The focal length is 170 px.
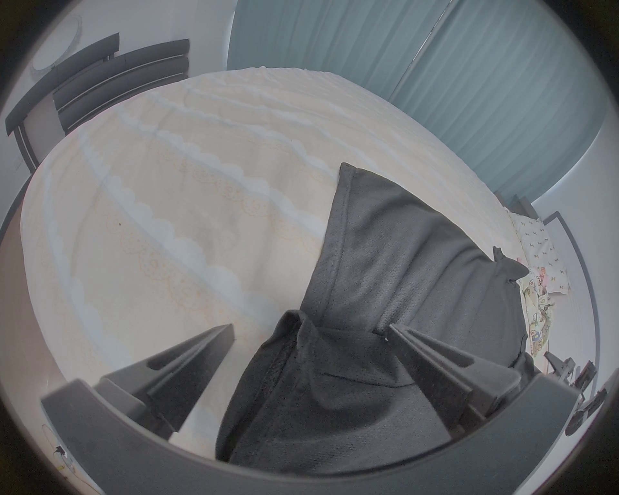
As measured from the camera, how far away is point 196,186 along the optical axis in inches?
4.62

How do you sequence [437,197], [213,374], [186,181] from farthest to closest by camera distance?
[437,197], [186,181], [213,374]

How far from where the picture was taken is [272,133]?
7.05 inches

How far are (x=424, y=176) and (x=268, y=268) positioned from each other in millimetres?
339

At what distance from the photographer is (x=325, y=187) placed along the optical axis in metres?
0.16

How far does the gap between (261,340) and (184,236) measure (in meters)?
0.08

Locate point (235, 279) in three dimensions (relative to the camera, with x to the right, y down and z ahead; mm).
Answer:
(-46, 20, 99)

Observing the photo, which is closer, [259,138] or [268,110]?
[259,138]

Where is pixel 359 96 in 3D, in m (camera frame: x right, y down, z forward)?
(0.209, -0.620, 0.526)

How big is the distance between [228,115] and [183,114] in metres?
0.07

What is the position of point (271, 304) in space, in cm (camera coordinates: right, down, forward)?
(-2.3, 3.5, 9.9)

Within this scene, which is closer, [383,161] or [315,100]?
[383,161]

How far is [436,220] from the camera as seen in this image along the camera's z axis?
18.9 centimetres

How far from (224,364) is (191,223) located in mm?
93

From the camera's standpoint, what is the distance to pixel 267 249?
4.52 inches

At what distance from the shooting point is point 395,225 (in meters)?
0.16

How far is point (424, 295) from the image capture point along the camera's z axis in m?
0.13

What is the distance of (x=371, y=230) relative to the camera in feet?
0.47

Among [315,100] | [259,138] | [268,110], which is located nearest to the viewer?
[259,138]

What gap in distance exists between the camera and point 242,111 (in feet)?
0.66

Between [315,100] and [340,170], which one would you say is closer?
[340,170]

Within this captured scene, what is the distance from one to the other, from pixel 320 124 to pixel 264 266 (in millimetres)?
239

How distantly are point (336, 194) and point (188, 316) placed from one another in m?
0.16
